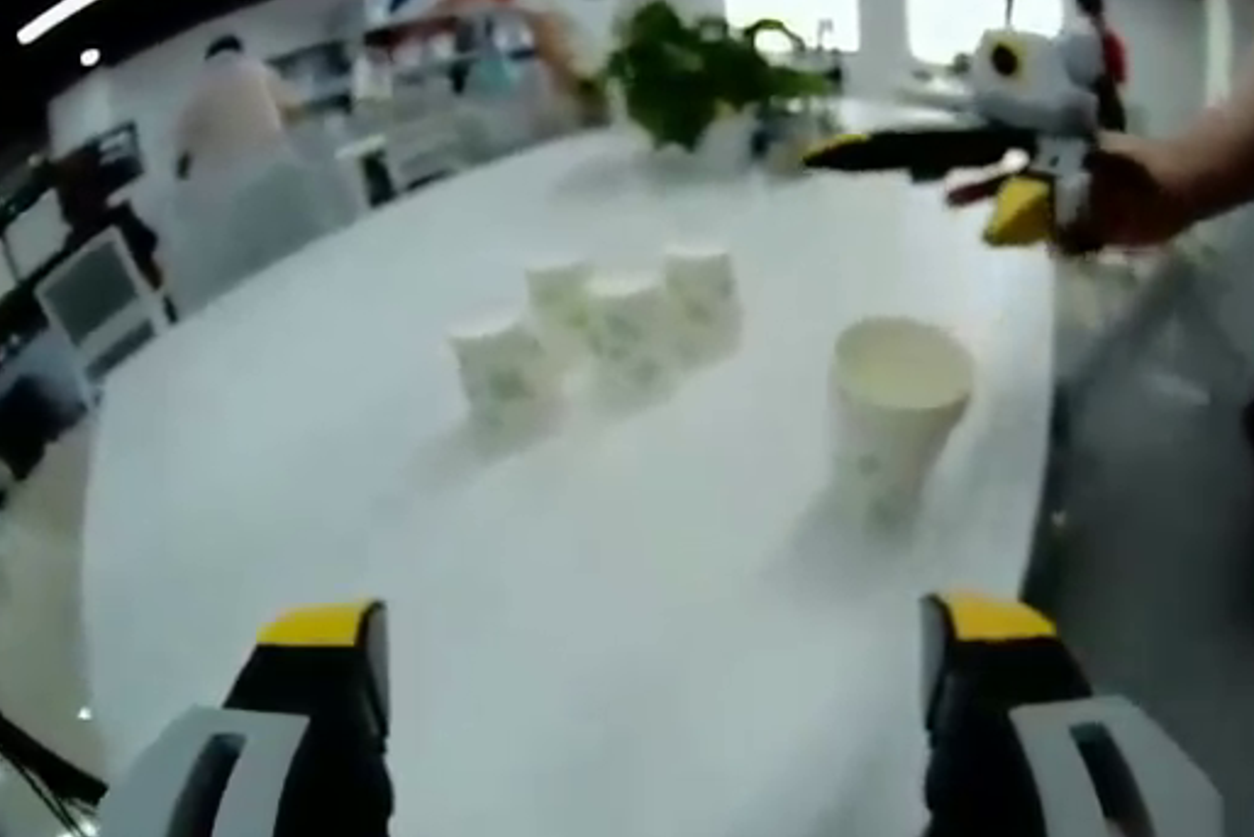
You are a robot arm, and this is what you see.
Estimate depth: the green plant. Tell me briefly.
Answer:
Measured from the camera, the green plant is 26.3in away.
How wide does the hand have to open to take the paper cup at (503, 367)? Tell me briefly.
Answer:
Measured across, the paper cup at (503, 367) comes to 2.3in.
